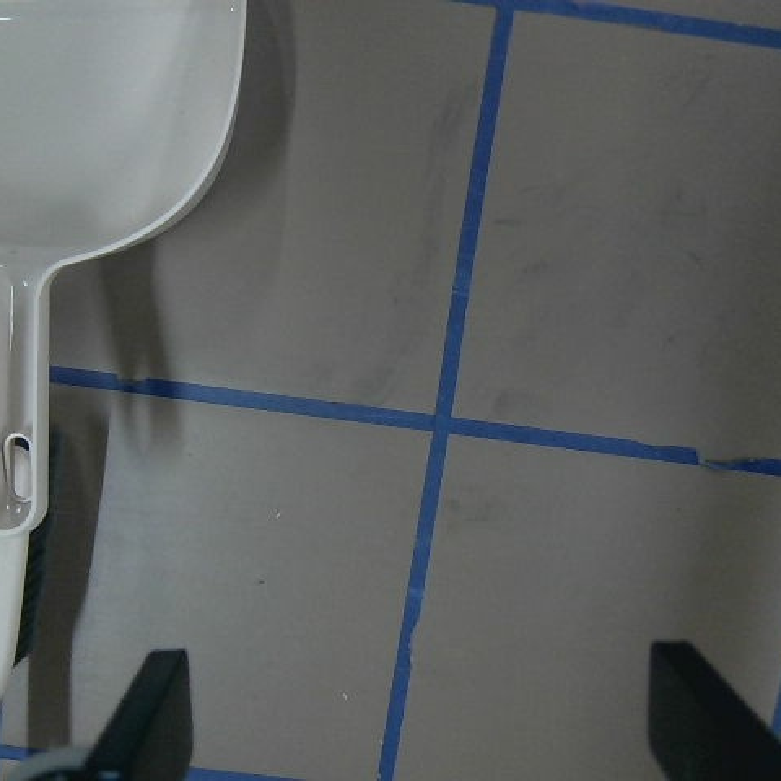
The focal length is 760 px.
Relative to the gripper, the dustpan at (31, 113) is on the left.
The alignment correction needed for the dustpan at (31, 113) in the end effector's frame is 196 mm to the left and 185 mm up.
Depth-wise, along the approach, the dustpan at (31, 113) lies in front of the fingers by 275 mm.
